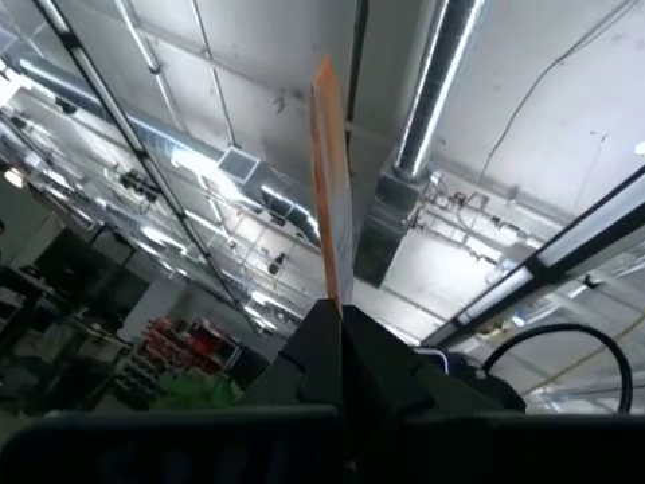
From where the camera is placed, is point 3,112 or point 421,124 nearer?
point 421,124

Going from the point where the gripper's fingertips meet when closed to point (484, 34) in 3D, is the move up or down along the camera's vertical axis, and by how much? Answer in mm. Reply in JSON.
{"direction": "up", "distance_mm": 1008}

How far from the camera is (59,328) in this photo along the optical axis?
13.636 ft

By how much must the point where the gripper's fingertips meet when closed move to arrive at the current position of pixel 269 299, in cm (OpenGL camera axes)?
(-68.3, -70.2, -536.7)

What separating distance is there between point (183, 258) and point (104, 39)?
2561 millimetres

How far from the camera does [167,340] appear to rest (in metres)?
4.69

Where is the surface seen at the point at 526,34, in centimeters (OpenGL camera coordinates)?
(91.9, 94.0, -200.7)

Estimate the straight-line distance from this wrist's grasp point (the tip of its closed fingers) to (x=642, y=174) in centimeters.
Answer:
152.6

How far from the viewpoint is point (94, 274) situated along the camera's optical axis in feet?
15.05

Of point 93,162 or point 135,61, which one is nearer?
point 135,61

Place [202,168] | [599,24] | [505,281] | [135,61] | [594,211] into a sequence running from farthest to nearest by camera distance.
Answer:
[202,168] → [135,61] → [505,281] → [599,24] → [594,211]

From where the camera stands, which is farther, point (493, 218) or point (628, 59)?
point (493, 218)

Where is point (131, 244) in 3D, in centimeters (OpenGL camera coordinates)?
(-228.0, -2.5, -506.5)

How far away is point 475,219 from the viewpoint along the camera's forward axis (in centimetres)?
315.0

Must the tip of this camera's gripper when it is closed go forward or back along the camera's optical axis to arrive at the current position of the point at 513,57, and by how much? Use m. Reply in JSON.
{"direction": "forward", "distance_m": 2.015}

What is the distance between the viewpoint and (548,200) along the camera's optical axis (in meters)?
2.75

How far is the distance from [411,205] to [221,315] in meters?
2.99

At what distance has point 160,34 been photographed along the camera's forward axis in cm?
327.0

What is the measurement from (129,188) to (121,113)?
56.50 inches

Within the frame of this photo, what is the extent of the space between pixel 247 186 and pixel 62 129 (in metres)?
2.69

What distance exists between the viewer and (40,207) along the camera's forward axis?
183.22 inches

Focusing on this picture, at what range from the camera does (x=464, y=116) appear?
2565mm

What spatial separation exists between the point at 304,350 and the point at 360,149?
10.668ft

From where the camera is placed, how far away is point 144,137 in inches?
168.36

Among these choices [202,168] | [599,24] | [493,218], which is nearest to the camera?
[599,24]

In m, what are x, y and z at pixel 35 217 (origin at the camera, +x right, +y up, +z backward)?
(-3.131, 0.271, -4.578)

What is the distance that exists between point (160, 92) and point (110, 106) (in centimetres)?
45.5
